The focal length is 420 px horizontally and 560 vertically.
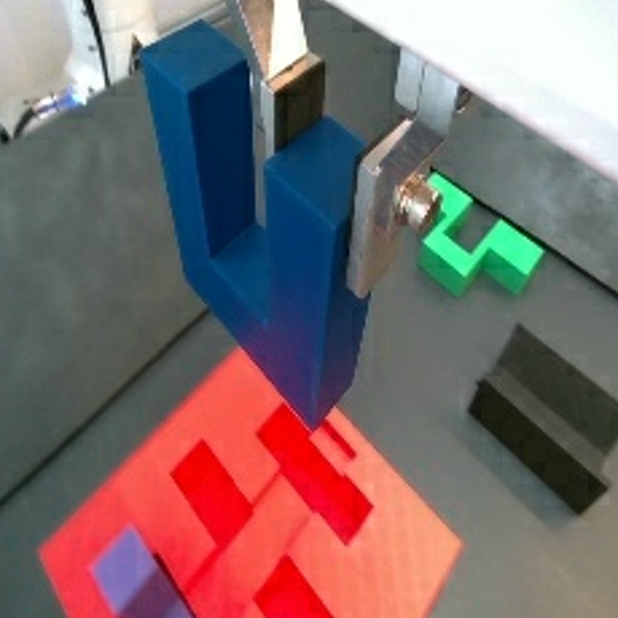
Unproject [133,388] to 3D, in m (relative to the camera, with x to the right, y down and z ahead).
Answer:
(-0.188, 0.064, 0.444)

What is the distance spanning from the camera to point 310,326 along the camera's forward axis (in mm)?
160

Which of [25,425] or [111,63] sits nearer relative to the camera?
[25,425]

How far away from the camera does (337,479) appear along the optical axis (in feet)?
1.18

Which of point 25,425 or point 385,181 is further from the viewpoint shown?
point 25,425

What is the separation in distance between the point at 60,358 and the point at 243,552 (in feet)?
0.77

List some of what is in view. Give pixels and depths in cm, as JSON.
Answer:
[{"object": "red board", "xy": [245, 506], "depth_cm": 35.2}]

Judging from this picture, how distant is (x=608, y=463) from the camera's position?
0.41 m

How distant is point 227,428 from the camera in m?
0.36

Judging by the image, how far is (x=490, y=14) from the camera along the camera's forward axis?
6.9 centimetres

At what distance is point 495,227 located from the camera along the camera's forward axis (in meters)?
0.53

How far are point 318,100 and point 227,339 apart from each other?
35.7cm

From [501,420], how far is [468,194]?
290mm

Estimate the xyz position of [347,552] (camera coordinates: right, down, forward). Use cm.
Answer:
(2.9, 13.9, 31.8)

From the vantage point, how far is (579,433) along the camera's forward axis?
0.42m

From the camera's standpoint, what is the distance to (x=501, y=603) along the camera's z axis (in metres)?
0.35

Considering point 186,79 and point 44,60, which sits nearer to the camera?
point 186,79

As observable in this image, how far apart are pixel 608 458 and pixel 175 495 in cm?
41.1
